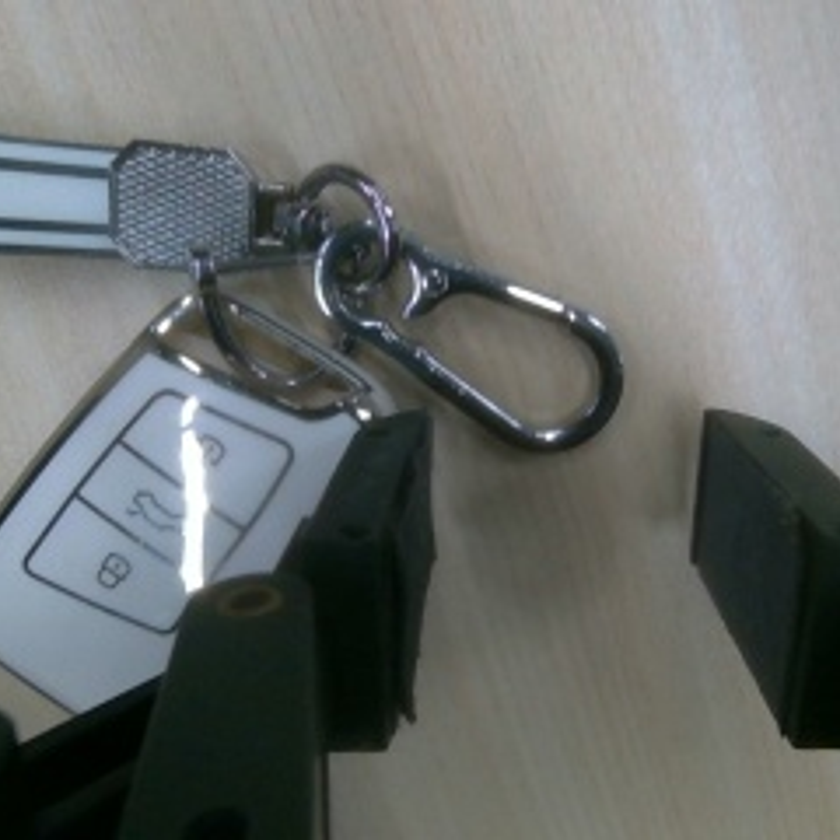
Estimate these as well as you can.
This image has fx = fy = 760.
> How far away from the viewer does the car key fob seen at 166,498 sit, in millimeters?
Roughly 117mm.
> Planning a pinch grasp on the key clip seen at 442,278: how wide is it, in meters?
Roughly 0.019m.
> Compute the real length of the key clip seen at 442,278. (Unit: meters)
Roughly 0.048m.
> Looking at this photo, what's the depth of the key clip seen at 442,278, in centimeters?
Roughly 11.2cm.
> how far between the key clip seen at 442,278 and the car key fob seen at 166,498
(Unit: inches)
Roughly 2.1in.
